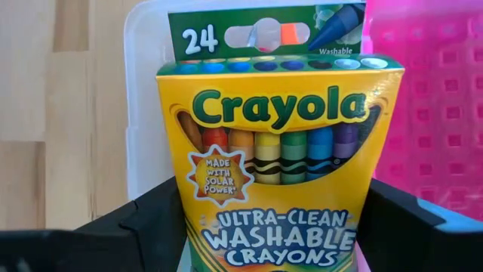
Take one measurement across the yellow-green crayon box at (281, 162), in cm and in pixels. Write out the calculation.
Real size ≈ 6.2 cm
Edges: (173, 163), (375, 162)
Apparent size = √((375 - 173)² + (163 - 162)²) = 202 px
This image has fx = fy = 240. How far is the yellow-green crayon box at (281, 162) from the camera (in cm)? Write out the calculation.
Distance from the camera = focal length · real size / apparent size = 240 · 6.2 / 202 = 7.4 cm
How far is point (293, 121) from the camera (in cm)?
6.9
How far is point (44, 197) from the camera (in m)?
0.191
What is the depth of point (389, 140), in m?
0.154
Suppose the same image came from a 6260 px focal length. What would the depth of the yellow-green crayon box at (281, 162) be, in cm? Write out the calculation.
Distance from the camera = focal length · real size / apparent size = 6260 · 6.2 / 202 = 192.1 cm
